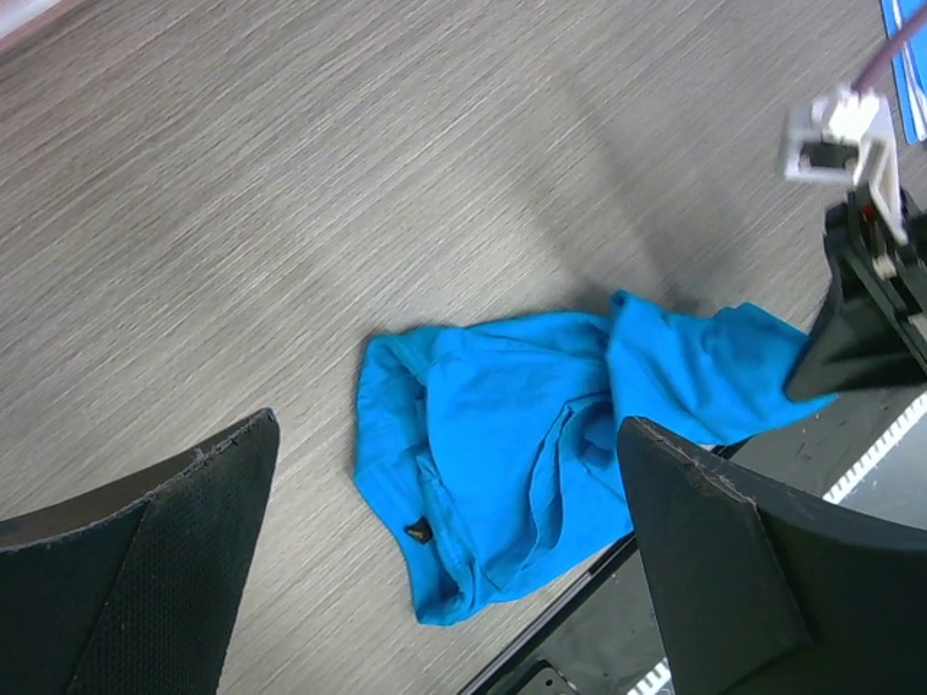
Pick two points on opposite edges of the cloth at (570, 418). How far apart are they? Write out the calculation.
Physical size ~ 29.6 cm
Edge pixels: (367, 499), (794, 330)
Size in the image = sqrt((794 - 367)**2 + (499 - 330)**2) = 459 px
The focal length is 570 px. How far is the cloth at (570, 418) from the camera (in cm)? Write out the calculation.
Depth = focal length * physical size / size in the image = 570 * 29.6 / 459 = 36.8 cm
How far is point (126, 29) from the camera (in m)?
0.30
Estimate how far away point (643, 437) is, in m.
0.13
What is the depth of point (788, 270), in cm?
47.2
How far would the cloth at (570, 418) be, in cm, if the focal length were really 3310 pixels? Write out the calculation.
Depth = focal length * physical size / size in the image = 3310 * 29.6 / 459 = 213.5 cm
